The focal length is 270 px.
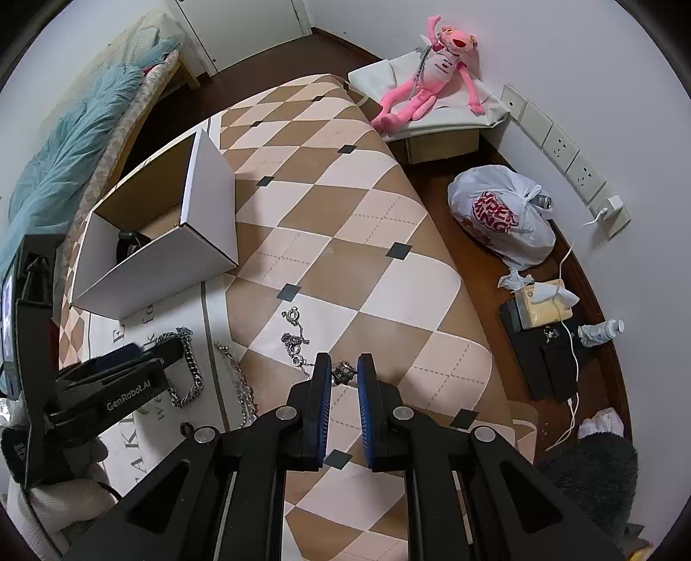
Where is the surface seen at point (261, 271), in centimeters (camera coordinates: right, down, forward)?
(-6.4, -1.7, 20.0)

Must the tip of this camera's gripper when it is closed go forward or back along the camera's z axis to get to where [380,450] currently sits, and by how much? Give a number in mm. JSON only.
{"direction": "back", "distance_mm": 66}

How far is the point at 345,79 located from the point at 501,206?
1.095 metres

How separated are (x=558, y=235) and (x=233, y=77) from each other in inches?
82.86

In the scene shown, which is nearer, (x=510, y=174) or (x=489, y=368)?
(x=489, y=368)

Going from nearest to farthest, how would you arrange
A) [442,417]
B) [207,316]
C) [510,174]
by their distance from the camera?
[442,417] → [207,316] → [510,174]

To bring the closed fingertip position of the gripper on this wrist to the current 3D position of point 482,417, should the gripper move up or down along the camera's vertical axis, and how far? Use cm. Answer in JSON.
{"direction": "down", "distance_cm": 4.2}

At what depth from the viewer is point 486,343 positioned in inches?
6.15

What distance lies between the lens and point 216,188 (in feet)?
0.633

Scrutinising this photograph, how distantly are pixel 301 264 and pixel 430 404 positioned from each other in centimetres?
13.3

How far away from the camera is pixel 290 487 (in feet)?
0.477

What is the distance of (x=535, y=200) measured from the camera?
45.7 centimetres

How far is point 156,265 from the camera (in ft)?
0.542

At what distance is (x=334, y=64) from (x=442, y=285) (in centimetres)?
158.8

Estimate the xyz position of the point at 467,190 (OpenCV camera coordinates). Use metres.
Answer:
(0.301, -0.251, 0.569)

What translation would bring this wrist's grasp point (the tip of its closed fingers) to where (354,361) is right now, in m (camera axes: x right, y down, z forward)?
(0.005, 0.007, 0.037)

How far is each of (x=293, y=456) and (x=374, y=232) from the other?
0.528 ft

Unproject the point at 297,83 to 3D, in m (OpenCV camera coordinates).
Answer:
(-0.068, -0.310, 0.298)

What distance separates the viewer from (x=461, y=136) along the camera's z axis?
57.8 cm

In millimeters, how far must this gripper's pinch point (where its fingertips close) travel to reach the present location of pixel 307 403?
49

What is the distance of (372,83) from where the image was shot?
64.1 centimetres

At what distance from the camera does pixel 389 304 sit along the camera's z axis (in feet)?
0.568

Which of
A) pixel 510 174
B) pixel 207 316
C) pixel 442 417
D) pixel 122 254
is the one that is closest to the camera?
pixel 442 417

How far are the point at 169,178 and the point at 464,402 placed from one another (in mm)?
327

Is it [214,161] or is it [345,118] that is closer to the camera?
[214,161]

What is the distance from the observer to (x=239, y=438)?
6.7 centimetres

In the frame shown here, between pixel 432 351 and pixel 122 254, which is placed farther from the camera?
pixel 122 254
